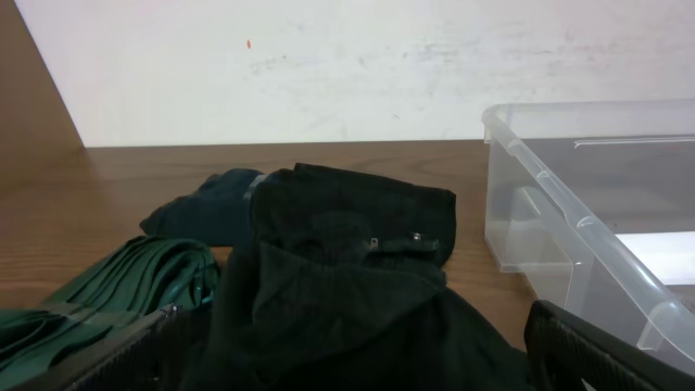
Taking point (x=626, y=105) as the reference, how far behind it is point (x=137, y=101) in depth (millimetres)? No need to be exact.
Approximately 268 millimetres
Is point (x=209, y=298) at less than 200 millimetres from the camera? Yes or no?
No
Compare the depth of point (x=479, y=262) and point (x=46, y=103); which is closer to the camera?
Point (x=479, y=262)
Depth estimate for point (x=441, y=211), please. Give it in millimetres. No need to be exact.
Approximately 386 millimetres
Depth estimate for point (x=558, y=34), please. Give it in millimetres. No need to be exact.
Approximately 514 millimetres
